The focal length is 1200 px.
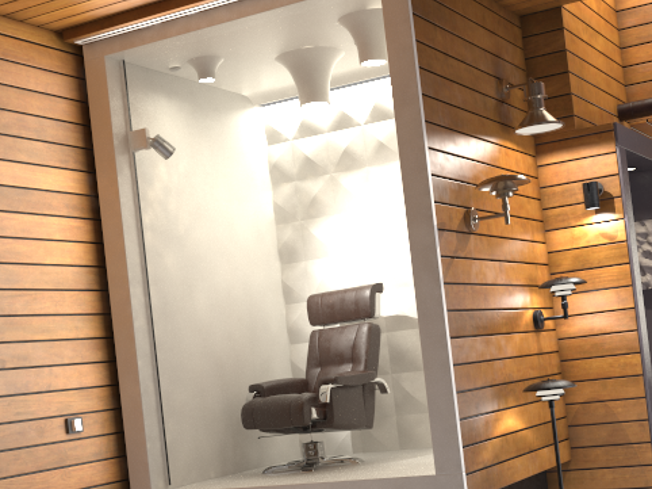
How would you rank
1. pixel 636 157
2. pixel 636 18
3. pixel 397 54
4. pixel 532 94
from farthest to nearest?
pixel 636 18 → pixel 636 157 → pixel 532 94 → pixel 397 54

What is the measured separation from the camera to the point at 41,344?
628 centimetres

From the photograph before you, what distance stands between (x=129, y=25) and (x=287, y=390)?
2.36 metres

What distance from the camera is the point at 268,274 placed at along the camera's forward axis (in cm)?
804

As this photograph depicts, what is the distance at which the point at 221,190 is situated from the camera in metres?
7.69

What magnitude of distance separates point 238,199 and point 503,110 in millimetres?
1879

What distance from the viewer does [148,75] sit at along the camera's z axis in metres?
7.19

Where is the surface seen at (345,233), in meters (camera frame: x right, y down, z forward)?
(0.13, -0.07, 7.96)

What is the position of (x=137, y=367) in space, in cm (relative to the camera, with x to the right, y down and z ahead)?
(-105, 69, 666)

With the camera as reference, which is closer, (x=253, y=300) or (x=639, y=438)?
(x=639, y=438)

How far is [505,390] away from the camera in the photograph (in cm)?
638

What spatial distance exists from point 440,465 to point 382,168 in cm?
261

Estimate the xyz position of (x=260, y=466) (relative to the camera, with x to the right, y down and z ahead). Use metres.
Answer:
(-0.42, 1.42, 7.59)

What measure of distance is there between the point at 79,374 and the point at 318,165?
238cm

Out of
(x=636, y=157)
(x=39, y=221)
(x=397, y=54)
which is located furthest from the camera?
(x=636, y=157)

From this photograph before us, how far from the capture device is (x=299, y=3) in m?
6.27

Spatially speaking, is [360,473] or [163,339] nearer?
[360,473]

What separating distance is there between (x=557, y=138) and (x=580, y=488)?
2137mm

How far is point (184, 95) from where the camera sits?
7490 mm

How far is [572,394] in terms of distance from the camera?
723cm

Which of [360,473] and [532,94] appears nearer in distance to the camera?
[360,473]

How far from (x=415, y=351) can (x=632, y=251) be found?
1.52 m

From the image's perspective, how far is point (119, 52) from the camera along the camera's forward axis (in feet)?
22.3
